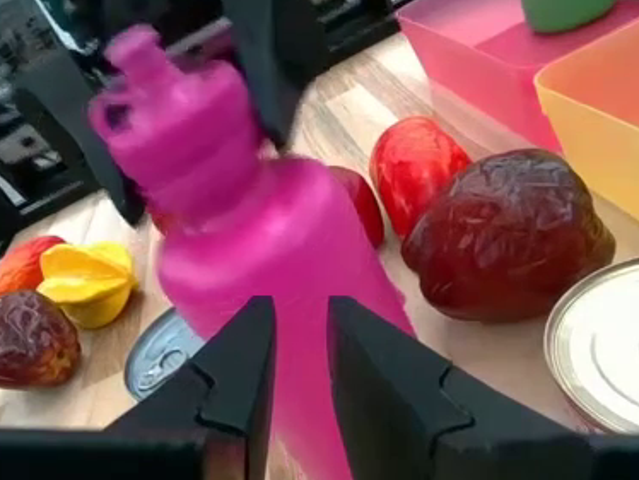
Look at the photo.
Ignoring sideways offset, the tin can at 633,320 is ahead of the fingertips along the gripper's pointing direction by 8.1 cm.
To line the gripper up with the tin can at 633,320, it should move 13.0 cm to the right and 4.9 cm down.
